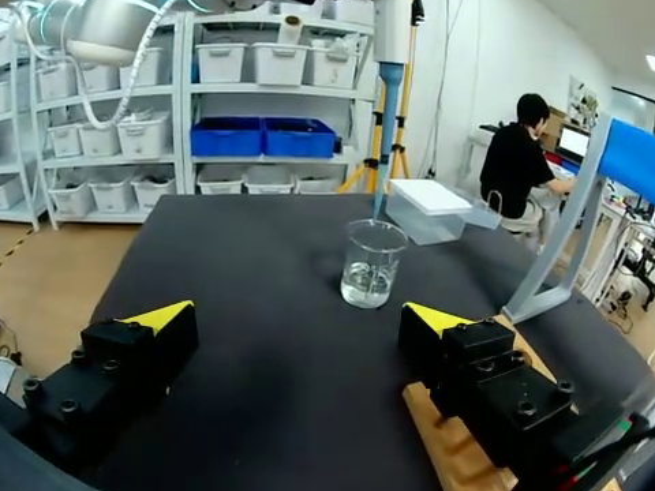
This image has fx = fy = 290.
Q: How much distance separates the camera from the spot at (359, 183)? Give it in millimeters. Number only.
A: 2090
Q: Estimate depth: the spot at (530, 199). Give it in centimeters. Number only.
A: 149.6
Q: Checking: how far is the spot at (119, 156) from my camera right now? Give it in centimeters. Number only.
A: 134.6
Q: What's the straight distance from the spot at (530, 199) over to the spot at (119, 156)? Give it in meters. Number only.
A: 2.582
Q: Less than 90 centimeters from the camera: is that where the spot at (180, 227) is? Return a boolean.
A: true
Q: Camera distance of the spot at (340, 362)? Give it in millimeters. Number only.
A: 252
